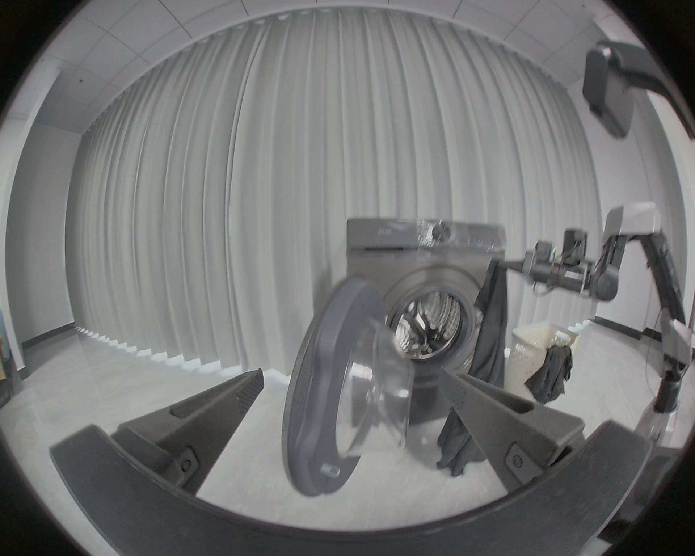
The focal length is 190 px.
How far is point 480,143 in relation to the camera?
0.89 m

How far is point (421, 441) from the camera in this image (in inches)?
23.31

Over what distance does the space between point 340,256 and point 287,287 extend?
13.11 inches

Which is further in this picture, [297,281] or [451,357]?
[297,281]

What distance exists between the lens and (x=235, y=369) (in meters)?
1.07

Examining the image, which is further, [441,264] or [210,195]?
[210,195]

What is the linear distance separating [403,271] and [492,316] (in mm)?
290

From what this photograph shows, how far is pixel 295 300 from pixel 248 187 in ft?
2.25

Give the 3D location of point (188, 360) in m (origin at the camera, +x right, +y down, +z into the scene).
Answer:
(-1.168, 0.611, 1.054)

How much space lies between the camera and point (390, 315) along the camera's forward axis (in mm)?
610

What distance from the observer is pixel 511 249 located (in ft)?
3.22

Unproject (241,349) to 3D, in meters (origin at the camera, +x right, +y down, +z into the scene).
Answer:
(-0.649, 0.441, 1.013)

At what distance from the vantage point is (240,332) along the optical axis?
101.2 cm

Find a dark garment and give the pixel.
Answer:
[552, 373]

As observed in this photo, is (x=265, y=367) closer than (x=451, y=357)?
No

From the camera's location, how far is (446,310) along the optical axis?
36.74 inches

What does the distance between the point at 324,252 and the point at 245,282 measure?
47.6 cm

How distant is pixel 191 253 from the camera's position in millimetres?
948

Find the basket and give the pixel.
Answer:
[532, 343]
